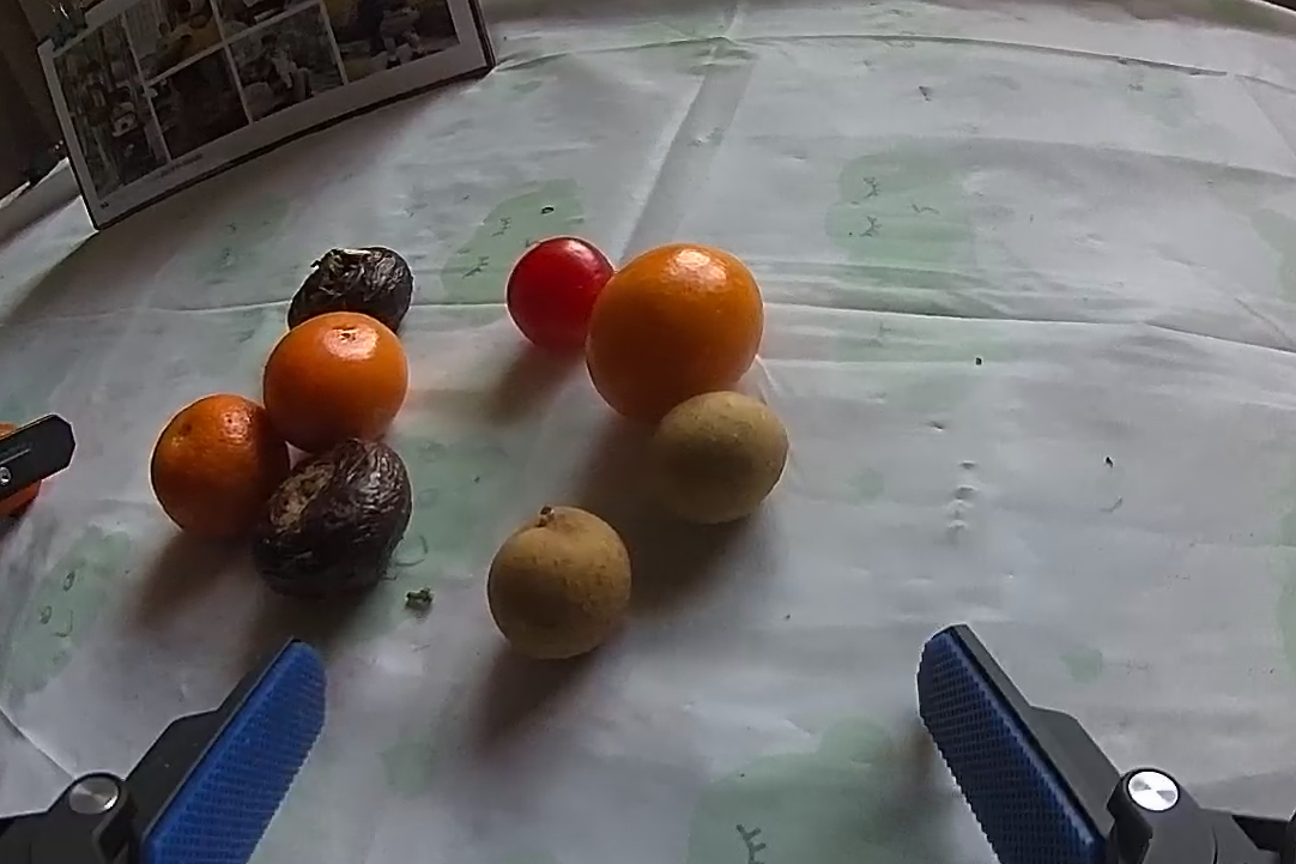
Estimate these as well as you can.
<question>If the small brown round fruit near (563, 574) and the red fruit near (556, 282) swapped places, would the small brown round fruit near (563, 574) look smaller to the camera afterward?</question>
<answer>yes</answer>
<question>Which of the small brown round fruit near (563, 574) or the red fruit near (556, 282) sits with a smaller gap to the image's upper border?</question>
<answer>the red fruit</answer>
